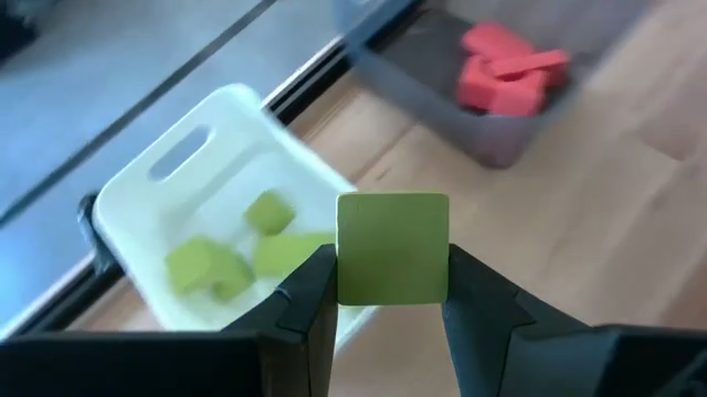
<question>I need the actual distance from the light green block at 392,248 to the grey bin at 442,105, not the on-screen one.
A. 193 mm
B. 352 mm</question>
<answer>A.</answer>
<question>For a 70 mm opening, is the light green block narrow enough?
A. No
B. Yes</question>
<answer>B.</answer>
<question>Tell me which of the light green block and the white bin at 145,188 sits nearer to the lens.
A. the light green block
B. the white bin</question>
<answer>A.</answer>
